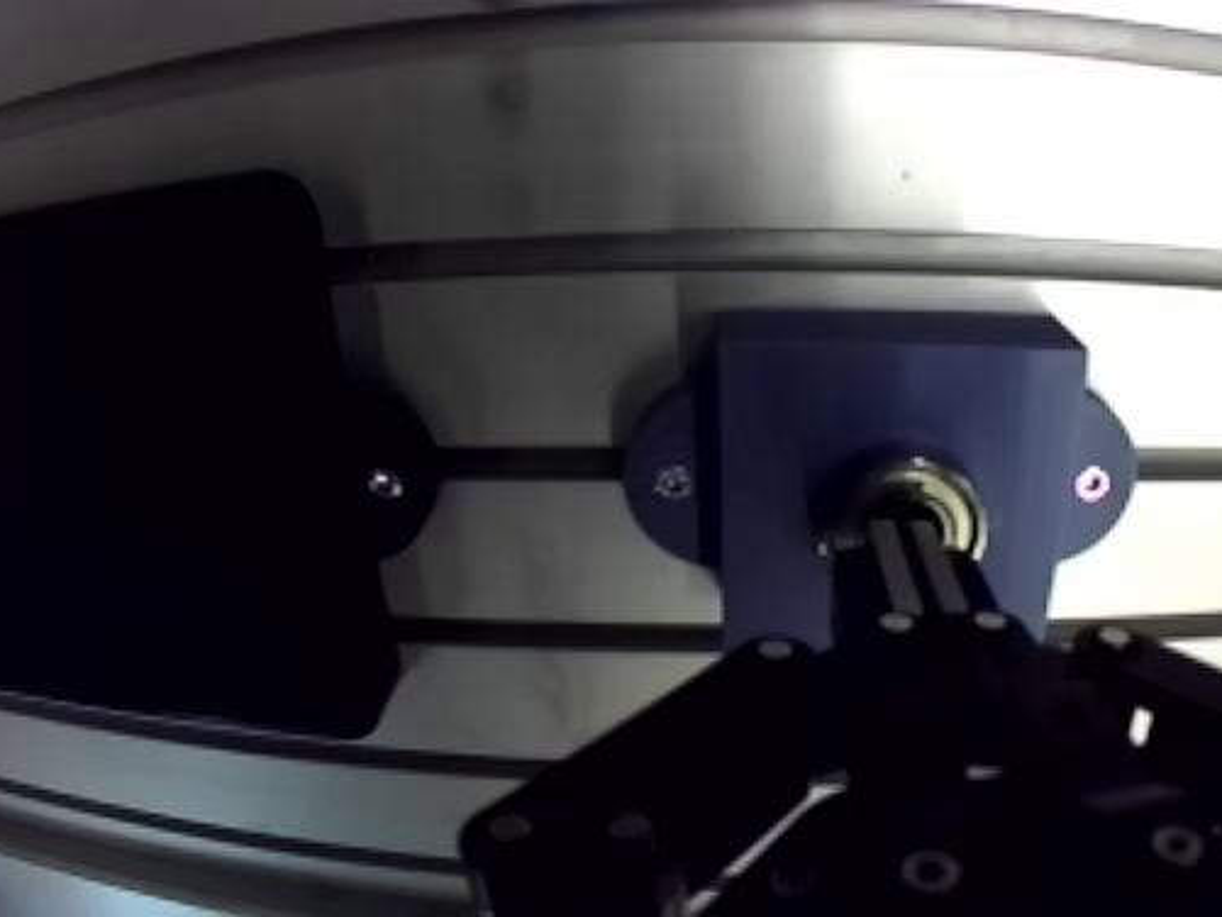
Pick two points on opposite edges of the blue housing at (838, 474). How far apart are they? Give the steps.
Physical size ≈ 11.9 cm
Edges: (621, 480), (1136, 467)
Size in the image = sqrt((1136 - 621)^2 + (480 - 467)^2) = 515 px
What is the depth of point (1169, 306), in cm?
19.8
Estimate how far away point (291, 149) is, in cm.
18.5
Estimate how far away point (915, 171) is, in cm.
18.6
